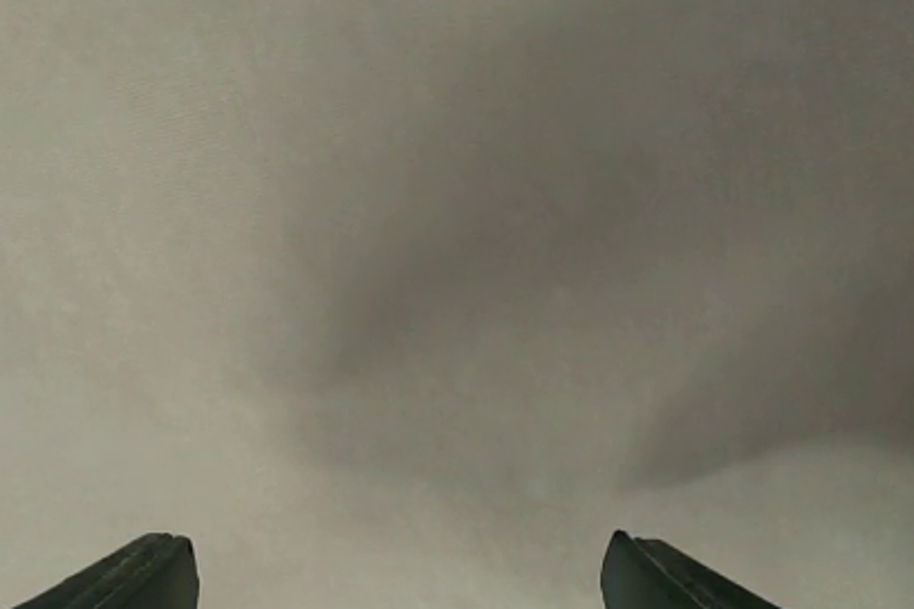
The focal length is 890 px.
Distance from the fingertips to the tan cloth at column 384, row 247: 4.9 centimeters.
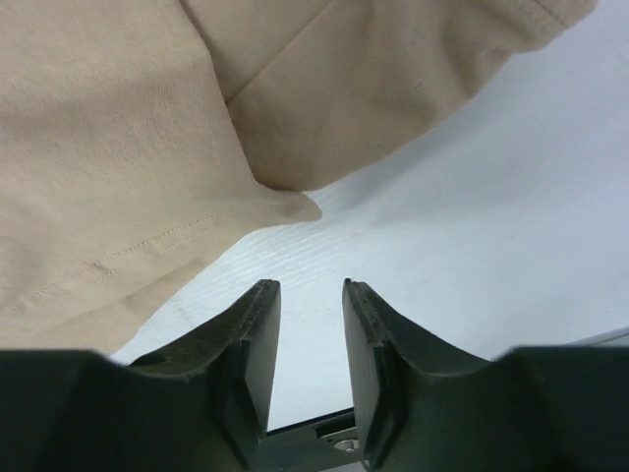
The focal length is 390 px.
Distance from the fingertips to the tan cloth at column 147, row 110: 8.1 centimeters.
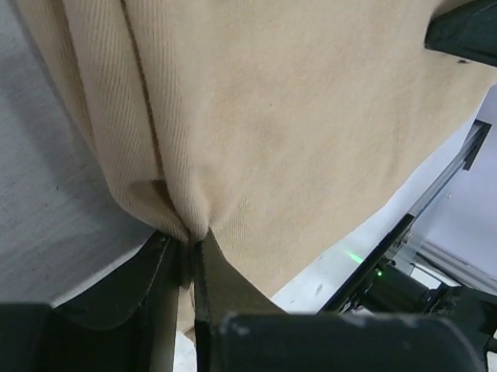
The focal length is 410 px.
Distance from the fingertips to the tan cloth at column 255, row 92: 5.6 centimeters.
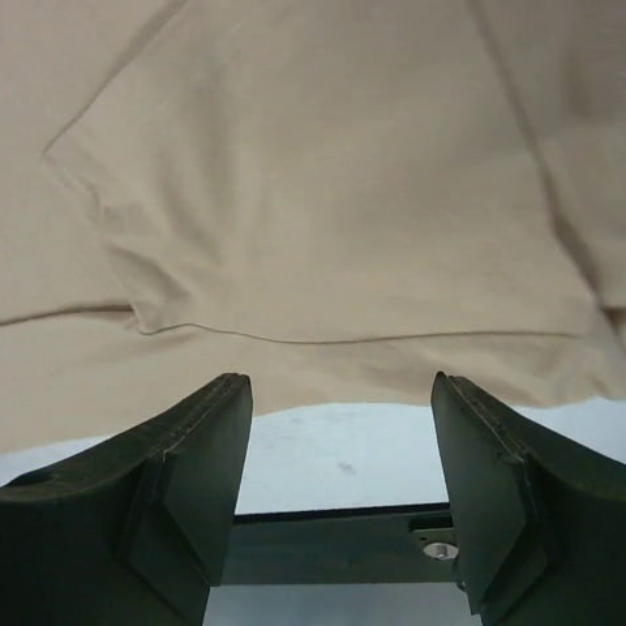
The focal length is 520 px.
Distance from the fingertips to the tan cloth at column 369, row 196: 9.2 centimeters.
